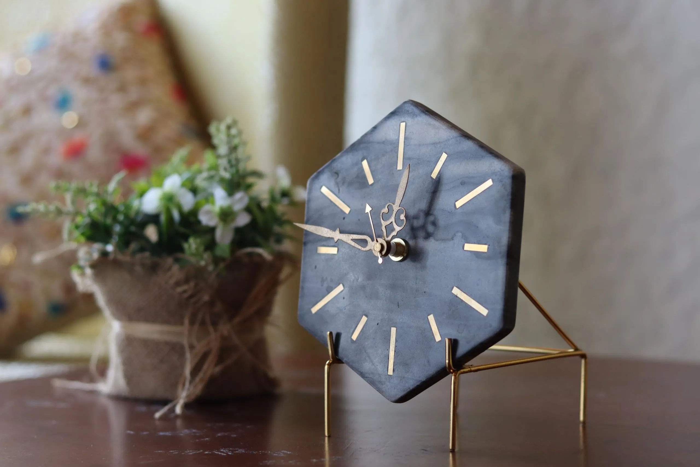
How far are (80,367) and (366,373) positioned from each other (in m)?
0.63

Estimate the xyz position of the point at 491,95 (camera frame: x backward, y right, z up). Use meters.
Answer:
(-1.41, 0.29, 0.29)

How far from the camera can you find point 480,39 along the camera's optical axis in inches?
56.0

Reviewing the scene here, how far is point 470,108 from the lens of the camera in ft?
4.72

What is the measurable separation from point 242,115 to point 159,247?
2.51ft

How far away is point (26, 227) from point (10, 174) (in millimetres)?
116

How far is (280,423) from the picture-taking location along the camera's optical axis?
0.65 metres

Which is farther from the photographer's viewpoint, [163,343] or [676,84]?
[676,84]

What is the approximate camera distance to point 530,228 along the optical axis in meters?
1.39

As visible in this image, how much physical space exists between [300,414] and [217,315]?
0.51ft

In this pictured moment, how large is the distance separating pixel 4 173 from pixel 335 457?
3.57 ft

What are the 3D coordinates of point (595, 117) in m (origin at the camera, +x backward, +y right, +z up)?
(-1.30, 0.47, 0.22)

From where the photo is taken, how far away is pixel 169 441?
580 mm

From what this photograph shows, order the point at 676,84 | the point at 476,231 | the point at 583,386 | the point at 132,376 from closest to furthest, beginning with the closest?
the point at 476,231 < the point at 583,386 < the point at 132,376 < the point at 676,84

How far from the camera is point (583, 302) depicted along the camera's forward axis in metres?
1.33

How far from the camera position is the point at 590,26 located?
51.3 inches

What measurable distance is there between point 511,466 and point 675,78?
3.27 ft

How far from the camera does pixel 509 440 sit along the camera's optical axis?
22.4 inches

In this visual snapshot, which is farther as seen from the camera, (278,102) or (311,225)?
(278,102)

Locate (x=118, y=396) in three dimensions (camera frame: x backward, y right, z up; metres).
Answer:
(-0.81, -0.27, -0.19)

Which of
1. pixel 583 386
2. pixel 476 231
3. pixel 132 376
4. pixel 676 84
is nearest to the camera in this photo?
pixel 476 231

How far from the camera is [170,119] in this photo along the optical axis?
1410 millimetres

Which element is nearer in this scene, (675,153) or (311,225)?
(311,225)
